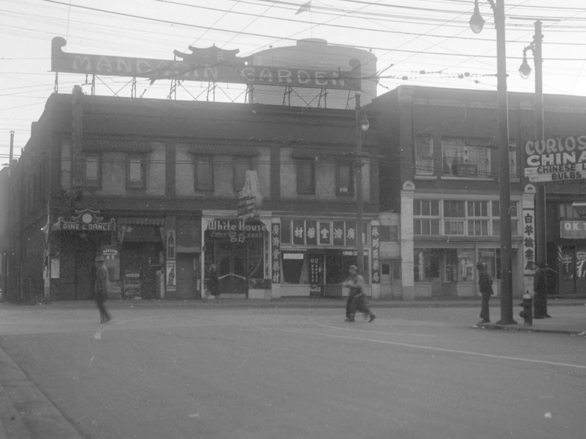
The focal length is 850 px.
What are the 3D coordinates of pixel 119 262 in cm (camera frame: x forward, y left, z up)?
(3949, 810, -201)

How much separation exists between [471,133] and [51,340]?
32.7 meters

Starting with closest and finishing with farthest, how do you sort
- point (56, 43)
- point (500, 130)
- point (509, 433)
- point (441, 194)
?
point (509, 433) → point (500, 130) → point (56, 43) → point (441, 194)

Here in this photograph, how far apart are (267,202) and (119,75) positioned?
931 cm

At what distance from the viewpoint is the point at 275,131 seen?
4193 cm

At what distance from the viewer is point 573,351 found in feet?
45.1

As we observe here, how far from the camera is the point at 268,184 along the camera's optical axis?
4177 cm

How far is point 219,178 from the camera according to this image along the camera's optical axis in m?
41.0

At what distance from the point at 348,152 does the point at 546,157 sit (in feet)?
68.8

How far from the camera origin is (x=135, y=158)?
3959 centimetres

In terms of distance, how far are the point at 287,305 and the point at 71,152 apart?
473 inches

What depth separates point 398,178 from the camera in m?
44.1

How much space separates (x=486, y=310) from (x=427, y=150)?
23008 millimetres

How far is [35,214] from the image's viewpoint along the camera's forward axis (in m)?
44.3

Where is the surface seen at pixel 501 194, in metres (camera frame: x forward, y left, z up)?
(21.92, -5.36, 0.65)

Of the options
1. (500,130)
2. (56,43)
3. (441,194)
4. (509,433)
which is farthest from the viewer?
(441,194)

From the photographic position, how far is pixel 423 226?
44.2 m

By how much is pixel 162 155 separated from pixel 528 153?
69.6ft

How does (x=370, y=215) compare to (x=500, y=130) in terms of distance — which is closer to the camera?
(x=500, y=130)

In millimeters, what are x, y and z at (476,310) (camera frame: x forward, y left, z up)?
(33165, -7163, -3539)

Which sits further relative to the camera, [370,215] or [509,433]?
[370,215]

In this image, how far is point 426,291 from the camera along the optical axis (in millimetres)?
43912

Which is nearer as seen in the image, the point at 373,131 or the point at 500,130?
the point at 500,130
